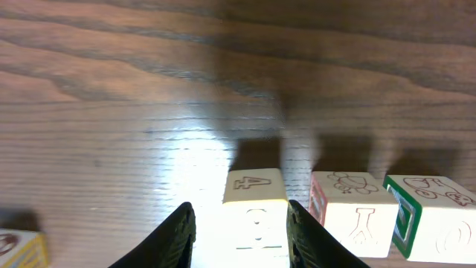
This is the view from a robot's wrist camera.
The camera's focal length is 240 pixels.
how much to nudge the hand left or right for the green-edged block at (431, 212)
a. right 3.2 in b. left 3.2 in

a

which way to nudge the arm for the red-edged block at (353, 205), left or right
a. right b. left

a

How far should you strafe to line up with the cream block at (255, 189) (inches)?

right 0.4 in

